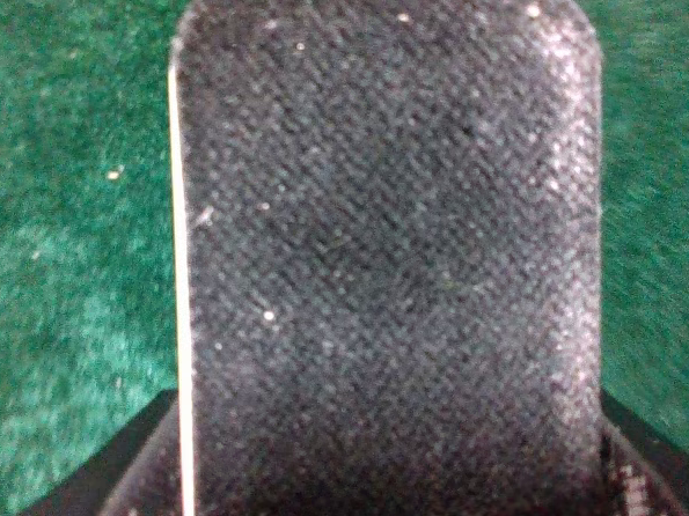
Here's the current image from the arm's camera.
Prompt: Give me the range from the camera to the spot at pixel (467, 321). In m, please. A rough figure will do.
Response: Estimated at 0.08 meters.

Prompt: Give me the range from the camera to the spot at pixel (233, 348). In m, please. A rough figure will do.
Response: Estimated at 0.08 meters.

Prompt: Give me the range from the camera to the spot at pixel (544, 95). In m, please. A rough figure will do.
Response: Estimated at 0.07 meters.

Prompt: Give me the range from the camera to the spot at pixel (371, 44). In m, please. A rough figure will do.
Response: Estimated at 0.07 meters.

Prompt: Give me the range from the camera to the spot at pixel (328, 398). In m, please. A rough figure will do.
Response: Estimated at 0.08 meters.

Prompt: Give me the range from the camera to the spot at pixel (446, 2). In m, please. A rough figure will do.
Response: Estimated at 0.07 meters.

